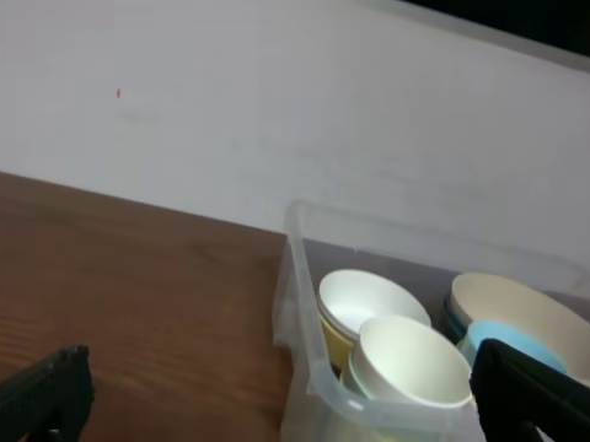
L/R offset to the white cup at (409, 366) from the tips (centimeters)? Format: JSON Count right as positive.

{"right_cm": 9.6}

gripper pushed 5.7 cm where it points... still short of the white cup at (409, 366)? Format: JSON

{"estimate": true}

